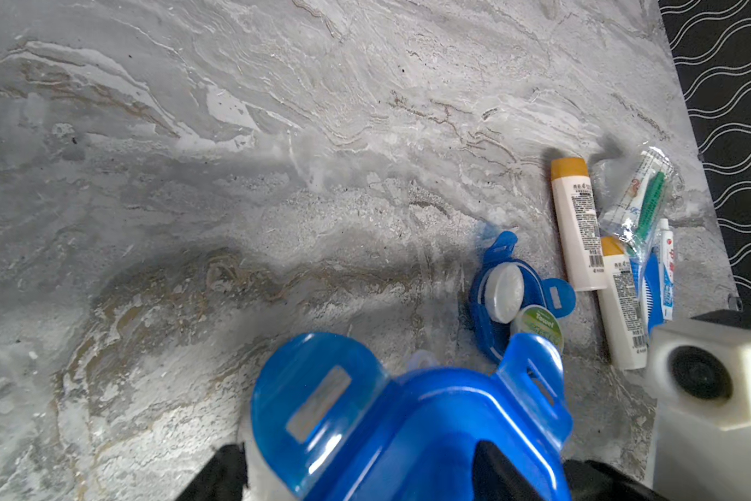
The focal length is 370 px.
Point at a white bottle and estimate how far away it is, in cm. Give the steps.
Pixel: (571, 181)
Edge pixels: (567, 158), (588, 290)
Size in pixels = √((588 − 567)² + (290 − 158)²) = 134 px
True size ≈ 11.2 cm
Distance from the camera = focal length × true size / size in pixels = 370 × 11.2 / 134 = 30.9 cm
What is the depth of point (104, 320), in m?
0.179
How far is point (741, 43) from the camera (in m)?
0.510
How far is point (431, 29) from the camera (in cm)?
30.1
